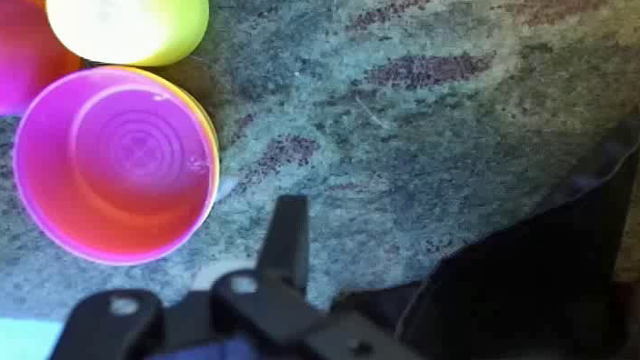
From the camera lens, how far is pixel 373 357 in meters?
0.091

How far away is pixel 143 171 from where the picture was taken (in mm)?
451

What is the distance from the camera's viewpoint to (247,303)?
11.1 cm

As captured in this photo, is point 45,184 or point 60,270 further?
point 60,270

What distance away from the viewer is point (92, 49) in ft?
1.223

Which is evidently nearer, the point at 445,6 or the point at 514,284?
the point at 514,284

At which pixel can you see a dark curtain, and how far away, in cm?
(527, 277), 36.6 cm

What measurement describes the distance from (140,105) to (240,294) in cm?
34.2

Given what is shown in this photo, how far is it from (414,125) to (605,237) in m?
0.139

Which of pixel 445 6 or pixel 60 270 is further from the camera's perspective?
pixel 60 270

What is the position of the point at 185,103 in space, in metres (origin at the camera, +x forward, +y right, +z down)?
(0.397, -0.079, -0.046)

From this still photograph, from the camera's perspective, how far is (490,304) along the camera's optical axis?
35.4 centimetres

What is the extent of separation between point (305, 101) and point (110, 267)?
0.611 feet

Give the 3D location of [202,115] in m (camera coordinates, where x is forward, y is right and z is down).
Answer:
(0.397, -0.069, -0.039)

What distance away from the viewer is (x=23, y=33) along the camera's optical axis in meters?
0.399

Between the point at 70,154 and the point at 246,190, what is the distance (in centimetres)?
11.6

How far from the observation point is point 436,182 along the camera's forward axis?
451mm

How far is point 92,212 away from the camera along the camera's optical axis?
1.460 ft
